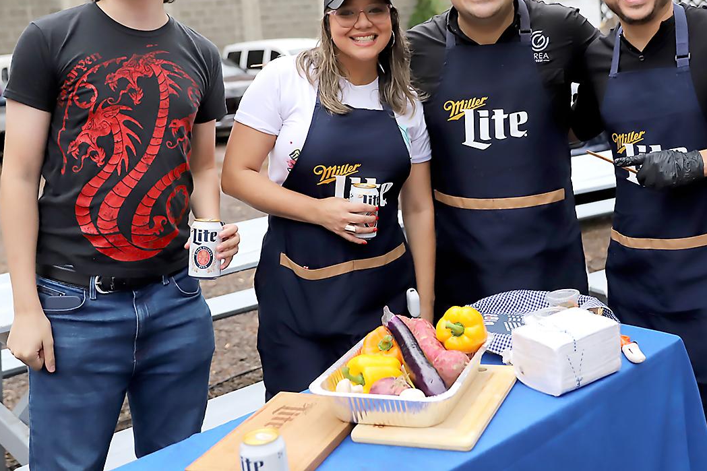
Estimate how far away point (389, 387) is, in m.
1.521
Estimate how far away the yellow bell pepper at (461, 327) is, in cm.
174.7
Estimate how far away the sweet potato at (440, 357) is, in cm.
163.2
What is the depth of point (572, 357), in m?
1.673
